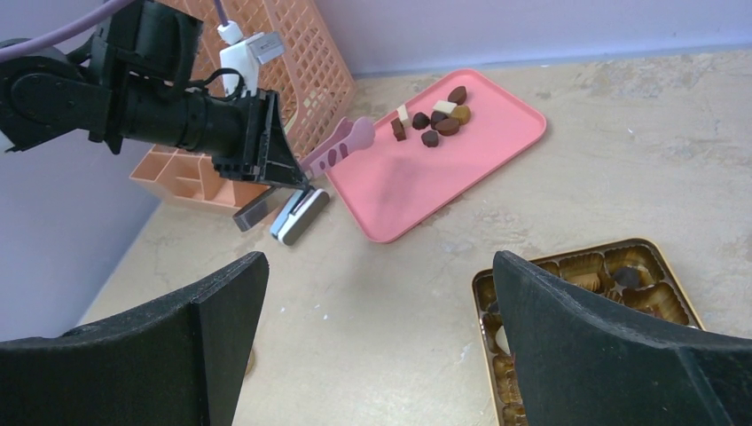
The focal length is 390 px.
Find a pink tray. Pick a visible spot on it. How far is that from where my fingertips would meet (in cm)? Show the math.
Where the fingertips would meet: at (379, 259), depth ≈ 15.0 cm
Pink tray: at (398, 179), depth ≈ 58.6 cm
Ahead = object depth - fingertip depth = 58.6 - 15.0 = 43.6 cm
Right of the fingertips ≈ 2.5 cm
Down from the fingertips ≈ -7.6 cm
Distance = sqrt(ahead^2 + right^2 + down^2) = sqrt(43.6^2 + 2.5^2 + (-7.6)^2) = 44.3 cm
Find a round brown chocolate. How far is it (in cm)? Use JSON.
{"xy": [447, 128], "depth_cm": 58.9}
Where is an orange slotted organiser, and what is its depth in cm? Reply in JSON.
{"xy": [309, 75], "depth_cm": 63.6}
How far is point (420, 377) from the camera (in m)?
0.42
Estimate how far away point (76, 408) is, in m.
0.06
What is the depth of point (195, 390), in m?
0.09
